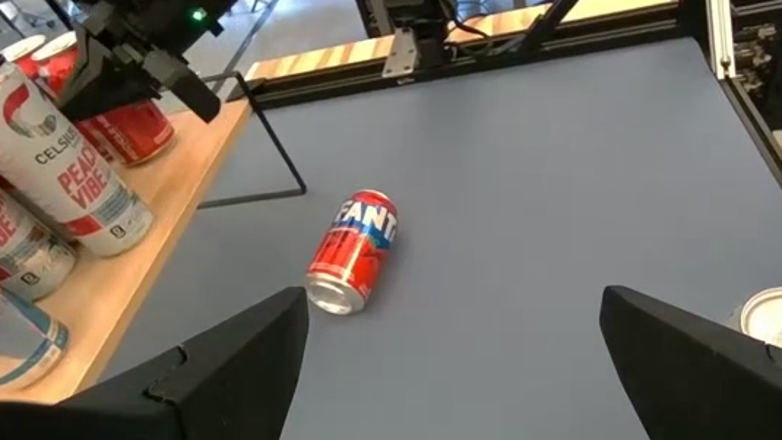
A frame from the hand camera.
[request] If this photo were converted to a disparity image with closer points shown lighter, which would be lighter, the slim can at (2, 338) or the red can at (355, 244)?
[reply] The slim can.
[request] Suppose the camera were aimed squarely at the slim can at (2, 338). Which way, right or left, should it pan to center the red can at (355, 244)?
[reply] Right.
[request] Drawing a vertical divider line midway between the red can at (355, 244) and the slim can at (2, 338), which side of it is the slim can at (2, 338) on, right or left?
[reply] Left.
